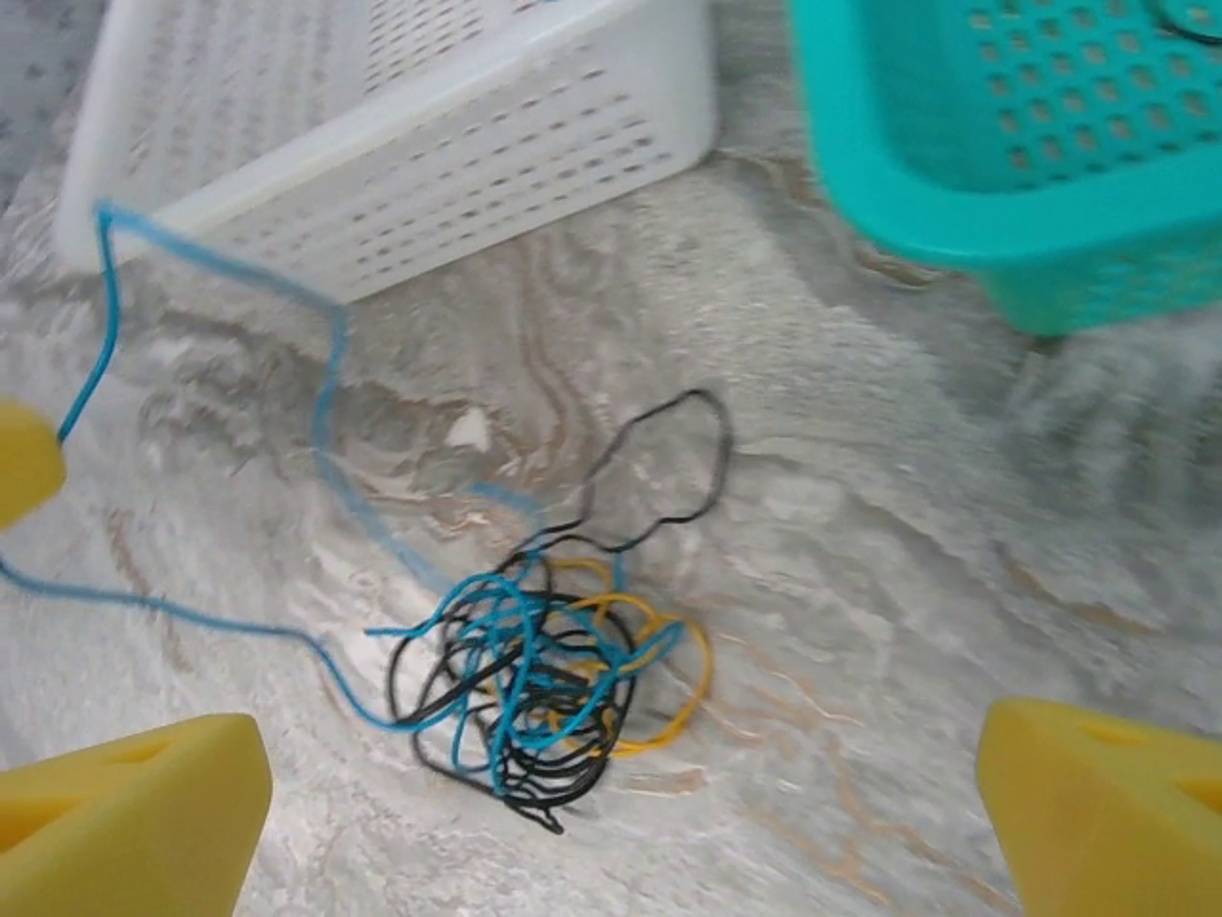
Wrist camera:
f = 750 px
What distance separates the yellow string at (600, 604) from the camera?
about 9.3 in
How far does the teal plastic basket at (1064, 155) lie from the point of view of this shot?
about 8.7 in
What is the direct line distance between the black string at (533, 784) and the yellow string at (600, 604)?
about 2.2 in
